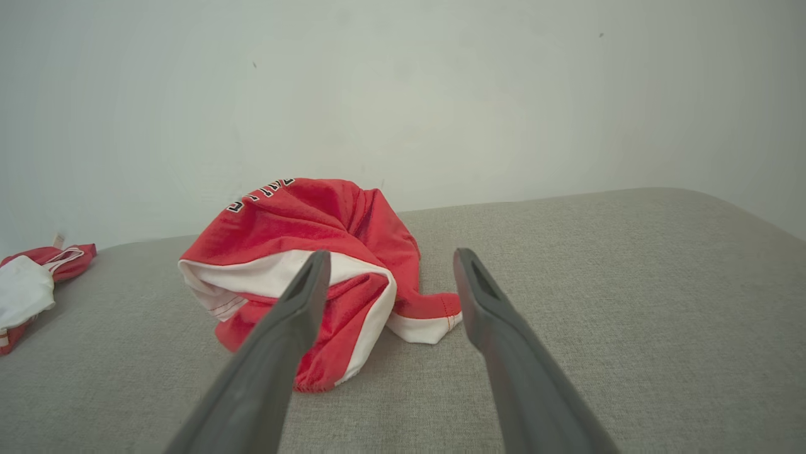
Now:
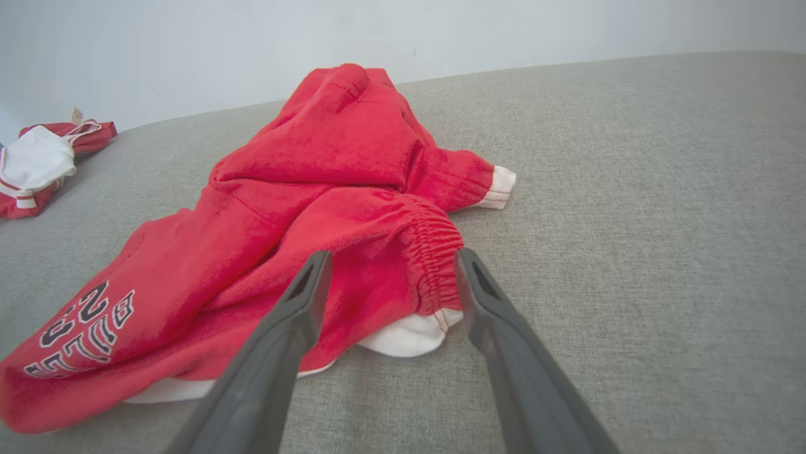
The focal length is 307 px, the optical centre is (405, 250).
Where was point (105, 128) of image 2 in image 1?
[86, 253]
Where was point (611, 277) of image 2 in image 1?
hidden
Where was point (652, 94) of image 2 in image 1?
[570, 246]
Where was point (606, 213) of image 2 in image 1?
hidden
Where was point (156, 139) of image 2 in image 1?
[138, 269]
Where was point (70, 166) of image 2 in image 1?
[50, 301]
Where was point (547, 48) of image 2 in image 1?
[491, 183]
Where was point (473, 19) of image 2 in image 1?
[429, 162]
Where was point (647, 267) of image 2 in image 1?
hidden
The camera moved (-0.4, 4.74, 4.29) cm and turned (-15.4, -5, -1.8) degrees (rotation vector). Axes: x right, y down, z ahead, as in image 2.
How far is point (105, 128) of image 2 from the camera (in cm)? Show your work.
In image 1: (86, 253)
Lens distortion: too large to triangulate
Depth: about 45.8 cm
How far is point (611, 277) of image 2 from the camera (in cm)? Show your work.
In image 1: hidden, so can't triangulate
Depth: about 14.1 cm
